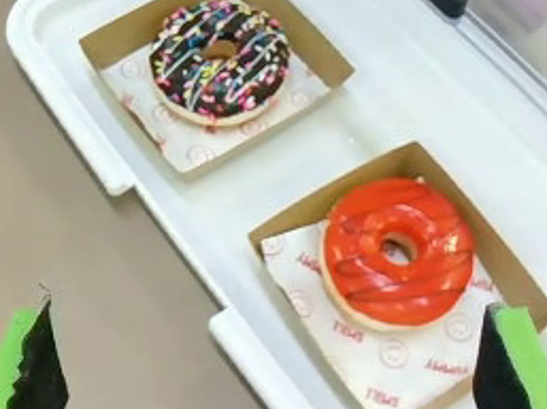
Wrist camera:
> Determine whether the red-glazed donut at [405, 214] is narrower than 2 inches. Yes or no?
No
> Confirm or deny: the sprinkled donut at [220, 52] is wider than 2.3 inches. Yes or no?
Yes
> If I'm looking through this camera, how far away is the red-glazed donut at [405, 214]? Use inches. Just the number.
17.7
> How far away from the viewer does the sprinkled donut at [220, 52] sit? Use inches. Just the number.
20.1
